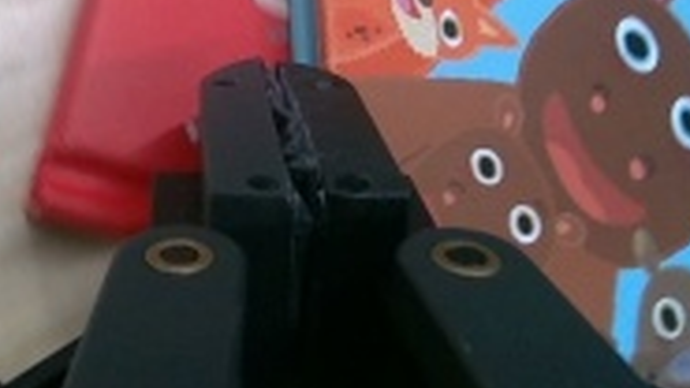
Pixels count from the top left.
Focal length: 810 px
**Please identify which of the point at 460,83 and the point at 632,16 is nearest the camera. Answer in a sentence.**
That's the point at 460,83.

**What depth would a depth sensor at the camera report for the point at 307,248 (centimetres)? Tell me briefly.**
Looks like 8.0 cm.

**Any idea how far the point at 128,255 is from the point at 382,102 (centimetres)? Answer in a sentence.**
I get 4.8 cm.

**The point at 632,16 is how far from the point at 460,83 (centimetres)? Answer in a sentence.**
It's about 4.7 cm.

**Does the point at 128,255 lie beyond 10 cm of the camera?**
Nope

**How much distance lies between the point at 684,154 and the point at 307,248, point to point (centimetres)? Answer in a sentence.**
It comes to 9.3 cm.

